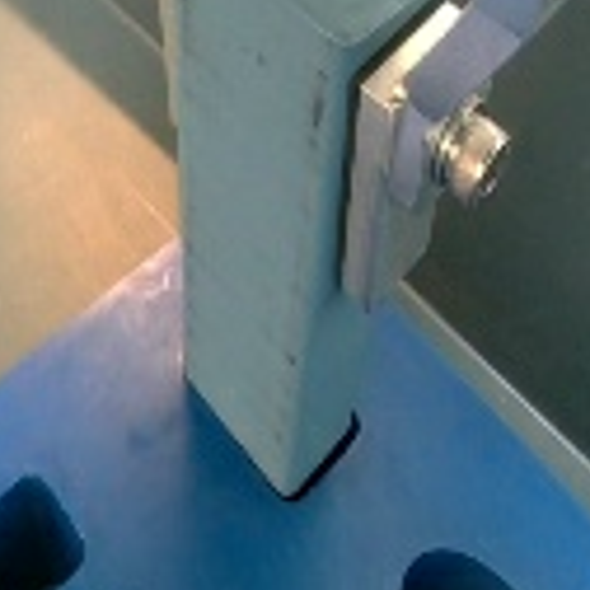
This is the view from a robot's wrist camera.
The spot at pixel (x=456, y=306) — depth (mm)? Reply in plain English.
I'd say 278 millimetres.
The spot at pixel (x=133, y=358) — depth (mm)? Reply in plain English.
I'd say 194 millimetres.
The spot at pixel (x=86, y=526) — depth (mm)? Reply in plain English.
I'd say 169 millimetres.
